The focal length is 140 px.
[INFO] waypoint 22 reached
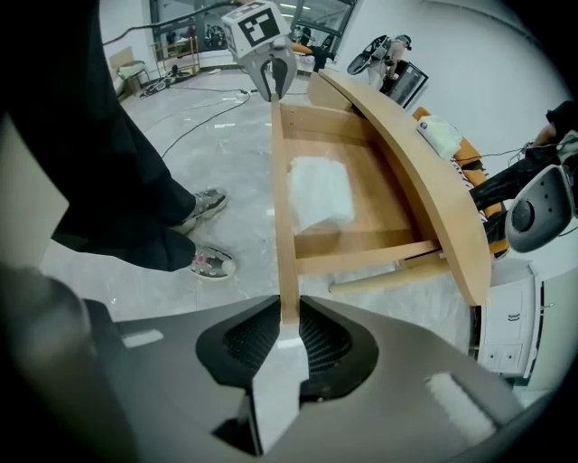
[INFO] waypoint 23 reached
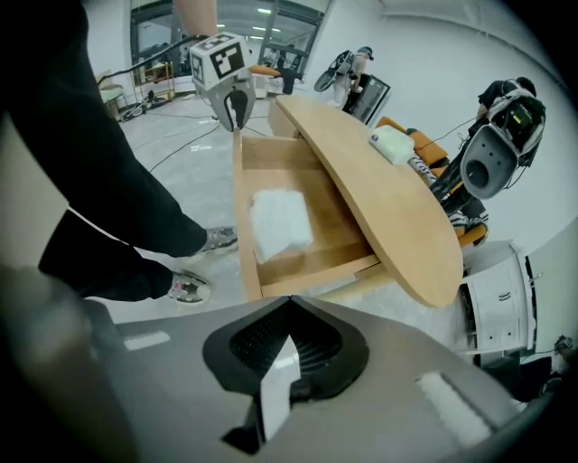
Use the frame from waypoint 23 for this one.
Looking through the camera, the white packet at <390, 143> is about 0.328 metres away.
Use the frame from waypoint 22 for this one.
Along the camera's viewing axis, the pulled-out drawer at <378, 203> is 0.217 metres out.
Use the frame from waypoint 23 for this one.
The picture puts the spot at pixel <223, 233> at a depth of 0.509 metres.
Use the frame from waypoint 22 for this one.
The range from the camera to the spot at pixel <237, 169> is 0.615 metres.
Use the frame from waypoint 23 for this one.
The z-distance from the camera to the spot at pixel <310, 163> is 0.368 metres.
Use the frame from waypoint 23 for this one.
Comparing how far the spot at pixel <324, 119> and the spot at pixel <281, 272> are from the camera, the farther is the spot at pixel <324, 119>.
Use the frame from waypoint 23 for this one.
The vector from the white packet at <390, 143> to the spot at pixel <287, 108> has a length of 0.350 metres.
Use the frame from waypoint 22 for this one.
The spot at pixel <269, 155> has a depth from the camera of 0.682 metres.
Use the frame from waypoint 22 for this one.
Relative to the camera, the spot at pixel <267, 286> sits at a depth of 0.463 metres.
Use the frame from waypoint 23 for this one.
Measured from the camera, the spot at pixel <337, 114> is 0.513 metres away.
